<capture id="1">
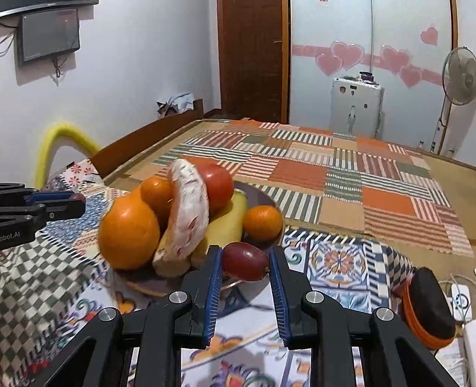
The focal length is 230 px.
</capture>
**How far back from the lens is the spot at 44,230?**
About 10.7 in from the camera.

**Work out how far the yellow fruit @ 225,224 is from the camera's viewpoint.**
8.4 in from the camera.

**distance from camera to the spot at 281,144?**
The depth is 39.5 in.

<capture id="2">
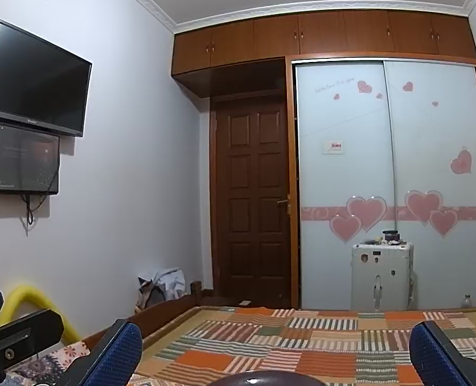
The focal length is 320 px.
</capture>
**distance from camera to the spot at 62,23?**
About 56.9 in.

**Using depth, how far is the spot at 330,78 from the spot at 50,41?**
They're about 76.5 in apart.

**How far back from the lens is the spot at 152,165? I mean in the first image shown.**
The camera is 34.8 in from the spot at 152,165.

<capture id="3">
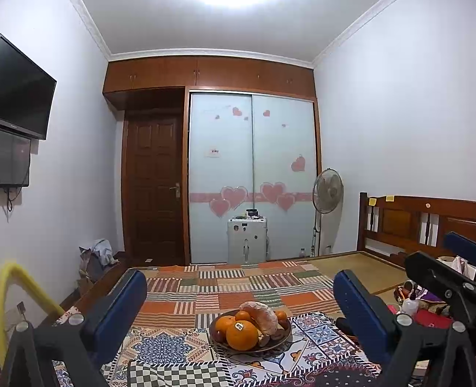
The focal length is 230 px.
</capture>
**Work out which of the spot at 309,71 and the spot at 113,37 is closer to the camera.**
the spot at 113,37

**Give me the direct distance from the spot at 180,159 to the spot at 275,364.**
roughly 110.8 in

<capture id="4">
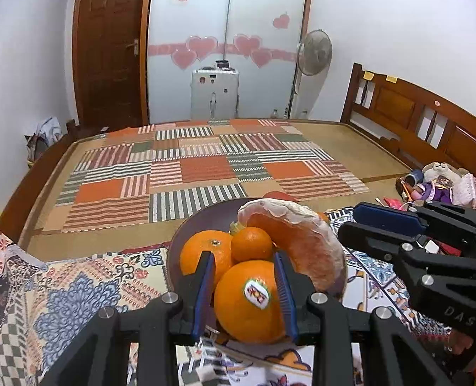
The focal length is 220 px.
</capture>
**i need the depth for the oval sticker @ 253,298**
I'd say 5.1 in.

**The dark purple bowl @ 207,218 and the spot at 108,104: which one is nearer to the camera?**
the dark purple bowl @ 207,218

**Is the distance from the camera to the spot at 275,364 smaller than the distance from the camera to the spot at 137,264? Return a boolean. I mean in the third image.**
True

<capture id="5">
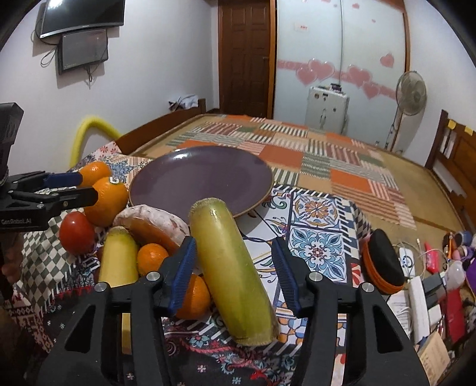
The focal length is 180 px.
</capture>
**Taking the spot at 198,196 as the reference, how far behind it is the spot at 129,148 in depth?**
21.4 in, approximately.

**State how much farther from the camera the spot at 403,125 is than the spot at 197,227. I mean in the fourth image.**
It's 30.6 in deeper.

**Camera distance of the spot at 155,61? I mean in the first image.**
66.6 in.

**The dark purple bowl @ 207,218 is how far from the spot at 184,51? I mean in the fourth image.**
Roughly 74.8 in.

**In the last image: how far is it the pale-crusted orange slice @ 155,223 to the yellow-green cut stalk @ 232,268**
Roughly 2.9 in.

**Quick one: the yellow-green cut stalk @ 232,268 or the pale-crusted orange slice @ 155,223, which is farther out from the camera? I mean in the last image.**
The pale-crusted orange slice is the farther one.

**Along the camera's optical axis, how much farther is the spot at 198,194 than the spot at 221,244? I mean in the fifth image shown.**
4.8 in, approximately.

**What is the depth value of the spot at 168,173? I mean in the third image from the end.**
I'd say 114.0 in.

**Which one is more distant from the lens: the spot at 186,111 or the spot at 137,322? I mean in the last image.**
The spot at 186,111 is further away.

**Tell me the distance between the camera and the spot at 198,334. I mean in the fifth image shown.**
It's 4.4 in away.

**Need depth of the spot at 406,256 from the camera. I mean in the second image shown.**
Roughly 65.0 in from the viewpoint.

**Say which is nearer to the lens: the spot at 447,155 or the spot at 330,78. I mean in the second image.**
The spot at 447,155 is nearer.

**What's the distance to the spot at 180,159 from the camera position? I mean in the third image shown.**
114.9 in.

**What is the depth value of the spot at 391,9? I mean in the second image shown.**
I'd say 83.6 in.

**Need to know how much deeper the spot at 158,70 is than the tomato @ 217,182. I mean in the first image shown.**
My estimate is 60.8 in.

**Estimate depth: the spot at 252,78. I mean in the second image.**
110.2 in, roughly.

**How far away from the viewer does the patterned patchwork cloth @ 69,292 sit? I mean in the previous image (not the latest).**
Roughly 7.1 in from the viewpoint.

